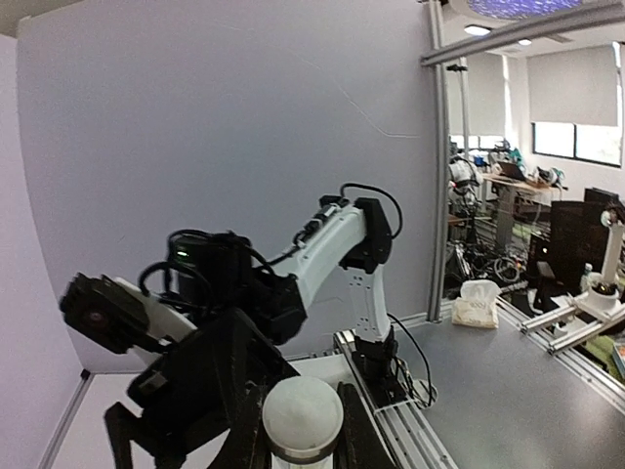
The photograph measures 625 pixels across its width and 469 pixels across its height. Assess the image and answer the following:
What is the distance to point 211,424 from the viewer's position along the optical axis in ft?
0.660

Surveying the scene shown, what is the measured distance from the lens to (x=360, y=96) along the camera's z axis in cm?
73.1

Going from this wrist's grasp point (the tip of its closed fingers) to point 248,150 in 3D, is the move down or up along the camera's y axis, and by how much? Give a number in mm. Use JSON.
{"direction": "up", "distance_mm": 227}

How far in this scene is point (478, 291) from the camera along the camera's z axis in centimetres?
88.2

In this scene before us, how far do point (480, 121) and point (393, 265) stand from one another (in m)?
4.692

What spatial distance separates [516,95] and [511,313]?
524.1 centimetres

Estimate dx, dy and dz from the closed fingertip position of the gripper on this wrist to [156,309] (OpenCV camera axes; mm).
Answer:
(-102, 3, 120)

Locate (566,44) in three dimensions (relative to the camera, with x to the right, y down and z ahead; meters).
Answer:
(3.937, -2.761, 3.350)

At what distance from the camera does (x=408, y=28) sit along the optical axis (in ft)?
2.302

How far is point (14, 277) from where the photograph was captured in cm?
54.9

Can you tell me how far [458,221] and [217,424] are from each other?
2722 millimetres

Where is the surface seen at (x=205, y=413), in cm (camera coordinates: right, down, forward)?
(-6.8, 12.8, 20.0)

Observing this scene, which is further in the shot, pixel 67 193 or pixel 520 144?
pixel 520 144

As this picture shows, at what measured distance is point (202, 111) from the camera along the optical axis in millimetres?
676

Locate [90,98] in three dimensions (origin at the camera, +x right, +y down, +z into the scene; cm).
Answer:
(-48.5, -29.8, 61.1)

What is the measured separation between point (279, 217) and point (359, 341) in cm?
33.3

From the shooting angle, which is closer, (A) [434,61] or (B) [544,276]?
(A) [434,61]

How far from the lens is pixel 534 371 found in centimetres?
63.3

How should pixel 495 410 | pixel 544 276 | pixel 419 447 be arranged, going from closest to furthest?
pixel 419 447
pixel 495 410
pixel 544 276

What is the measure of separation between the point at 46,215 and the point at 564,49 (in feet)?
19.932

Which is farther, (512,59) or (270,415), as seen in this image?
(512,59)

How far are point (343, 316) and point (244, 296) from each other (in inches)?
24.67

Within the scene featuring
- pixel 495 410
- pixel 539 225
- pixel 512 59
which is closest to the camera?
pixel 495 410

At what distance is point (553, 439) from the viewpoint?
437 millimetres

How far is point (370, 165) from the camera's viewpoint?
2.562 ft

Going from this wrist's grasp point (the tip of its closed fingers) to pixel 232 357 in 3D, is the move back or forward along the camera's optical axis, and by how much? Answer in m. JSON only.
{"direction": "forward", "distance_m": 0.073}

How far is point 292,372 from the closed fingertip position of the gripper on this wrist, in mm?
115
